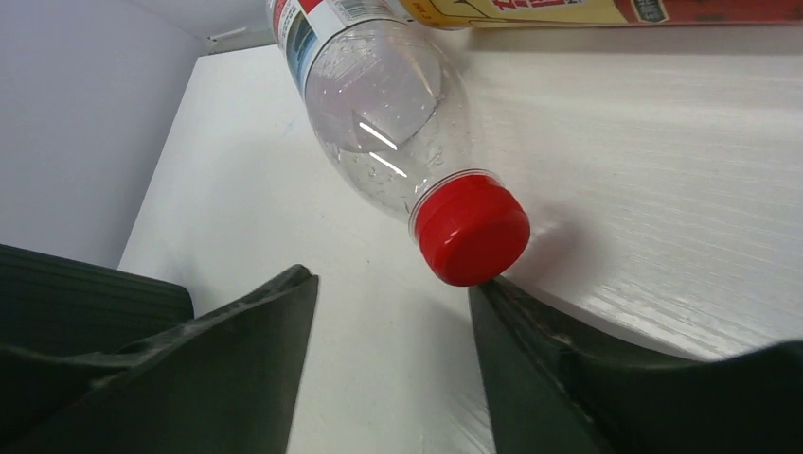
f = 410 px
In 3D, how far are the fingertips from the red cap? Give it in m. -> 0.055 m.
